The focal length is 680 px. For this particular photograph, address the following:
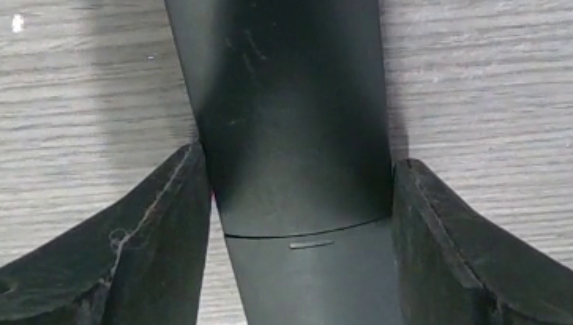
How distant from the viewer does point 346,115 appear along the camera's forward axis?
0.440ft

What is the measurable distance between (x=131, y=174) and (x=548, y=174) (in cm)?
9.6

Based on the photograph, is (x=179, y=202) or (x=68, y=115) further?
(x=68, y=115)

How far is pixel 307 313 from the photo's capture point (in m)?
0.160

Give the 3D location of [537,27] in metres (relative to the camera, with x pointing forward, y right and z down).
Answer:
(0.135, 0.051, -0.028)

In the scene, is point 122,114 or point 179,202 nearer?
point 179,202

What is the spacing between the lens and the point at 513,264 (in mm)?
85

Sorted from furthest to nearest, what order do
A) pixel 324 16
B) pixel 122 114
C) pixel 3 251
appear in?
pixel 3 251, pixel 122 114, pixel 324 16

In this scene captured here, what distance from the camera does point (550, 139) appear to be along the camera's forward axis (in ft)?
0.499

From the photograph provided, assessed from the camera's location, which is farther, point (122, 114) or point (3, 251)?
point (3, 251)

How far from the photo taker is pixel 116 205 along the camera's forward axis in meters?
0.108

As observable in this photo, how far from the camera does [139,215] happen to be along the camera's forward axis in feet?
0.339

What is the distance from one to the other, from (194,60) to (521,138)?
7.5cm

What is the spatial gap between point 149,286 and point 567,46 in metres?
0.097

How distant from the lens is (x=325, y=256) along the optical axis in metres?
0.151

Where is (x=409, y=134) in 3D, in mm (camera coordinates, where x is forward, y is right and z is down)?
(151, 27, -6)

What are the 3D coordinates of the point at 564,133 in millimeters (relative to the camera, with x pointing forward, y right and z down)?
(151, 63, -7)

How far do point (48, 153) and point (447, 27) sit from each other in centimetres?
9.0

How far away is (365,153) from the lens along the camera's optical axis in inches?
5.53

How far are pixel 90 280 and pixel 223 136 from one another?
6.1cm

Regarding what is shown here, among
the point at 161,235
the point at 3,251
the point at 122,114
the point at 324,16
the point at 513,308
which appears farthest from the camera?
the point at 3,251

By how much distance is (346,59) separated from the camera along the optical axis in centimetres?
12.8

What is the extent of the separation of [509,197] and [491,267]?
0.083 m
